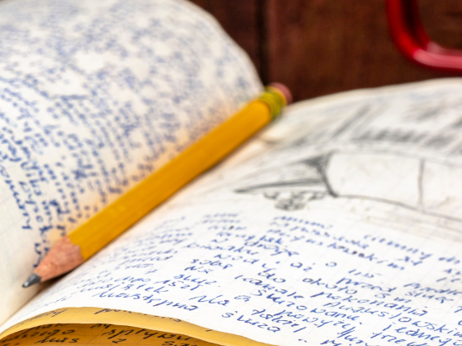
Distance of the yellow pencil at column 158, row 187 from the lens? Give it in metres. 0.228 metres
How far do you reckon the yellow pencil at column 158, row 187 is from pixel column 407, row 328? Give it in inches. 3.5 inches
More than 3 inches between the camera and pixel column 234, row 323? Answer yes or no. Yes
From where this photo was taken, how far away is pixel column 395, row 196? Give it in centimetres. 21.0 centimetres
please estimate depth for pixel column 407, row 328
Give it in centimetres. 16.2 centimetres
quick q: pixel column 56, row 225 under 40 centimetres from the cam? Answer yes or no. Yes
